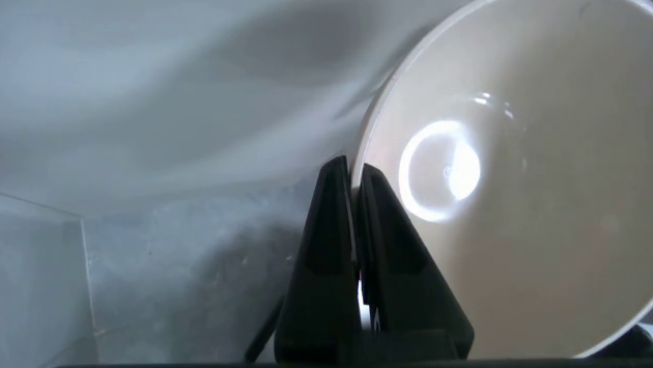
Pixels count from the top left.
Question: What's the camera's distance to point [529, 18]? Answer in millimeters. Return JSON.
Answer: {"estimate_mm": 138}

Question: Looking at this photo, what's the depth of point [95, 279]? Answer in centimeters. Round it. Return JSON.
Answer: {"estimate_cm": 65}

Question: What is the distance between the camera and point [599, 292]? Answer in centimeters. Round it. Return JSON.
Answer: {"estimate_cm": 16}

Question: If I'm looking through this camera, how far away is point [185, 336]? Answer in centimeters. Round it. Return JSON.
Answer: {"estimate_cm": 69}

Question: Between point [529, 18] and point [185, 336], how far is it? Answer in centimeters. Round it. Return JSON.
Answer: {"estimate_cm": 77}

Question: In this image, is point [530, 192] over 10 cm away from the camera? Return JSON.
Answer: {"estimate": true}

